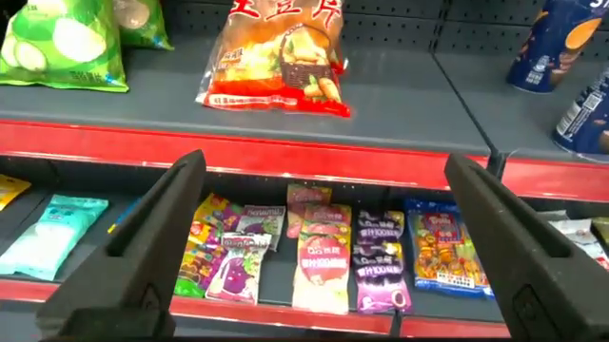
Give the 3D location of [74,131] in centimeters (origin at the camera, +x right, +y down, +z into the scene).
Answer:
(-25.4, -4.9, 34.6)

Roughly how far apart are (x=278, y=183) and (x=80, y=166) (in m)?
0.541

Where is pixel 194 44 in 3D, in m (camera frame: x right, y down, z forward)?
(-0.184, -0.224, 0.531)

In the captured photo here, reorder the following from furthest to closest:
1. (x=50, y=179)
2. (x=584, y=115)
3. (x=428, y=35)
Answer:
(x=50, y=179) > (x=428, y=35) > (x=584, y=115)

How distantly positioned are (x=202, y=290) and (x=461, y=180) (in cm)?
62.7

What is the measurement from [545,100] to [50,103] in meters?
0.640

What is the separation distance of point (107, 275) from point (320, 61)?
0.329 meters

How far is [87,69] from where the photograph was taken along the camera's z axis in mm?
384

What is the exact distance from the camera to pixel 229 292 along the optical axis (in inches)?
24.65

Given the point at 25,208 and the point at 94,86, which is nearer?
the point at 94,86

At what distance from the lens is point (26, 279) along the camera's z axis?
68.6 cm

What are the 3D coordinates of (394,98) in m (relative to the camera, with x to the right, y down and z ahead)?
(0.124, -0.104, 0.418)

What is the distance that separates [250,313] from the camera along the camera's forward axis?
628 mm

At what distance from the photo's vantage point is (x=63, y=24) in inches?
14.58

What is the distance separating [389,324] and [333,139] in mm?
463

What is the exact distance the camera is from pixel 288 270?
685mm

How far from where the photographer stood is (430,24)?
531 millimetres

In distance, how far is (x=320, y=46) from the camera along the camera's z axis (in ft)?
1.178

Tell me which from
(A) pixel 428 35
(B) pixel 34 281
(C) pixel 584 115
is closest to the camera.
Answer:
(C) pixel 584 115

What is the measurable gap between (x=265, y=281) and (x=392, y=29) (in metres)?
0.549

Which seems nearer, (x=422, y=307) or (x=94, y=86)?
(x=94, y=86)

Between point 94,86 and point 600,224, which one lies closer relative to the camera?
point 94,86

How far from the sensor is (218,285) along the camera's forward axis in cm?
63.5
